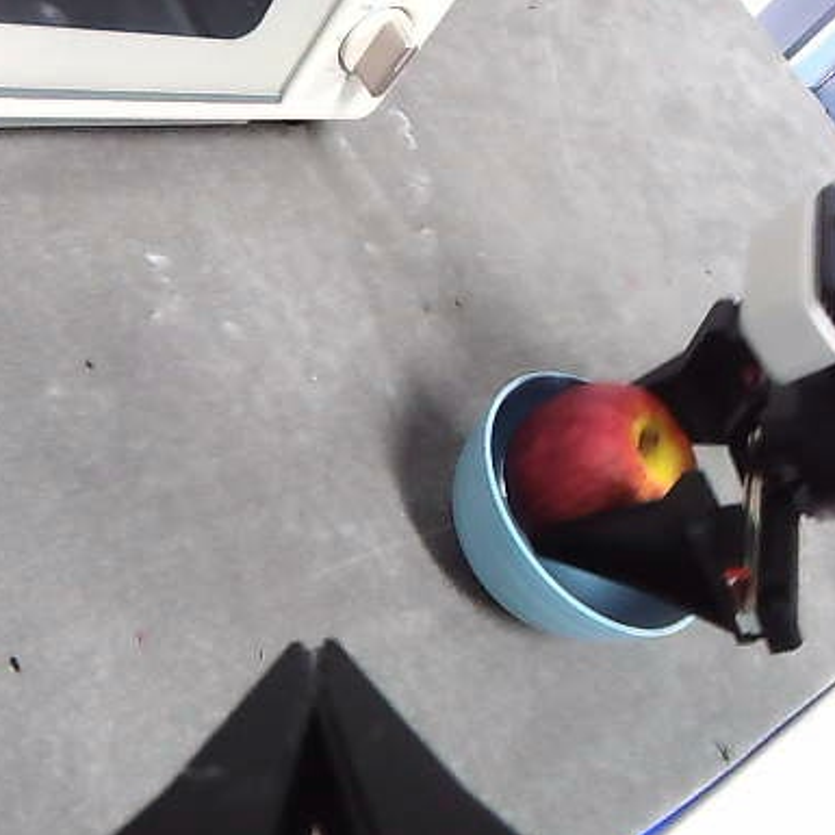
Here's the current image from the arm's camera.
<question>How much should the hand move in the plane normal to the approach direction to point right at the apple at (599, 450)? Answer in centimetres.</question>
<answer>11.1 centimetres right and 7.3 centimetres down</answer>
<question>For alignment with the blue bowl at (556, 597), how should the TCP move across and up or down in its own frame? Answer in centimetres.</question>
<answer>9.0 centimetres right and 11.9 centimetres down</answer>
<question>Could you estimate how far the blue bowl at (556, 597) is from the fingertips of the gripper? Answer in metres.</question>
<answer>about 0.267 metres</answer>
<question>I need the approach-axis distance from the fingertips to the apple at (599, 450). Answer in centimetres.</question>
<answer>about 25.7 centimetres</answer>
